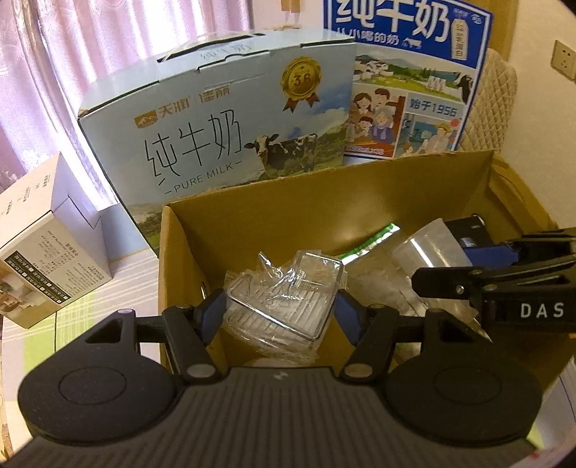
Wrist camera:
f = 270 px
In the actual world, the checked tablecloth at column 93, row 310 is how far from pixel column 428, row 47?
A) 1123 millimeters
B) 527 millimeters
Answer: B
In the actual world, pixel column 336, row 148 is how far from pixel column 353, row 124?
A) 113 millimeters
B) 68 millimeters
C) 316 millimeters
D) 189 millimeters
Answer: B
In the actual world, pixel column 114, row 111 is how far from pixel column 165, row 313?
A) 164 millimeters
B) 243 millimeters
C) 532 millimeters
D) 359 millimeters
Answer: A
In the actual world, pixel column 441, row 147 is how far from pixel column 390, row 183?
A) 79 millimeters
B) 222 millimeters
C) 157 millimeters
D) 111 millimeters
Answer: B
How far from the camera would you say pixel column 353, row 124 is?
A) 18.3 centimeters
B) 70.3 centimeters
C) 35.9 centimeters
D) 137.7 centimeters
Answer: C
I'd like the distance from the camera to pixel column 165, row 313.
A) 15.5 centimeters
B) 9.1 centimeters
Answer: B
